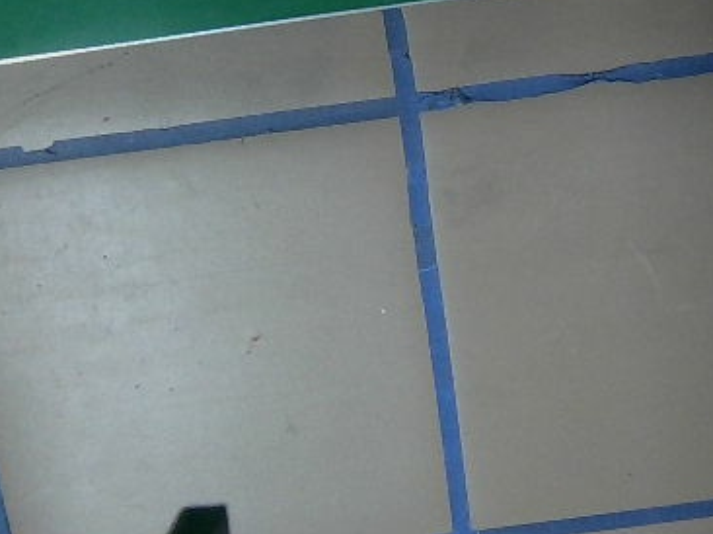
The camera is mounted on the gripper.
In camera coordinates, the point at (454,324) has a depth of 470 millimetres.
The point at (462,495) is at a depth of 498 millimetres.
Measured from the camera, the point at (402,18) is 428 millimetres away.
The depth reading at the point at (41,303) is 480 millimetres.
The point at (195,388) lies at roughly 489 millimetres from the camera.
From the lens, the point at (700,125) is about 433 millimetres away.
